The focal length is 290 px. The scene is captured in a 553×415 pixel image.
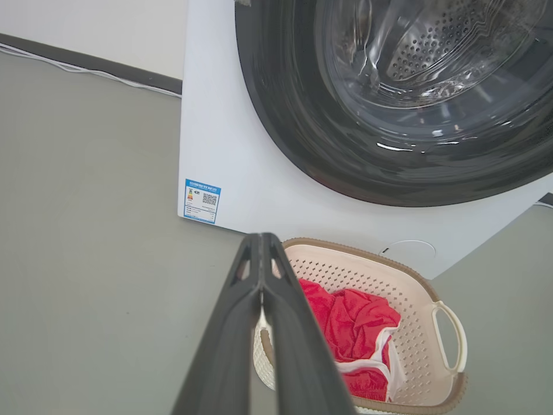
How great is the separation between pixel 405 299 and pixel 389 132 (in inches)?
12.64

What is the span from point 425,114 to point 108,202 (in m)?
0.66

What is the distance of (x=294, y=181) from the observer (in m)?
0.56

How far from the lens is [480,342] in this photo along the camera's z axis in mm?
686

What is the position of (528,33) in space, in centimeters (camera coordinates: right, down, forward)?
(32.9, -22.8, 38.0)

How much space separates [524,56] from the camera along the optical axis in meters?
0.40

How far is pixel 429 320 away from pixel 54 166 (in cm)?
87.9

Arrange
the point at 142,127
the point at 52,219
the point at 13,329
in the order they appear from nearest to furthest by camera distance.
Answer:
the point at 13,329
the point at 52,219
the point at 142,127

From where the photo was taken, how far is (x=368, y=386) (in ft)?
1.42

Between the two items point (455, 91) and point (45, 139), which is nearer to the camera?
point (455, 91)

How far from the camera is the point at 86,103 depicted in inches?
33.62

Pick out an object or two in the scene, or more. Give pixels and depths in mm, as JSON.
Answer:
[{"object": "basket", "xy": [418, 324], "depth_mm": 535}]

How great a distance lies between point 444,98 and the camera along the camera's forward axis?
455mm

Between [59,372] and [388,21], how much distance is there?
0.70 meters

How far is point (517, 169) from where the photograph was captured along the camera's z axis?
0.44 meters

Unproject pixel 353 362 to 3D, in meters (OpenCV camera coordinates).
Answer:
(0.125, 0.252, 0.462)

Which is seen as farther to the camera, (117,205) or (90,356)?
(117,205)

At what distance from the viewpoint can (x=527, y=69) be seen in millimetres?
406
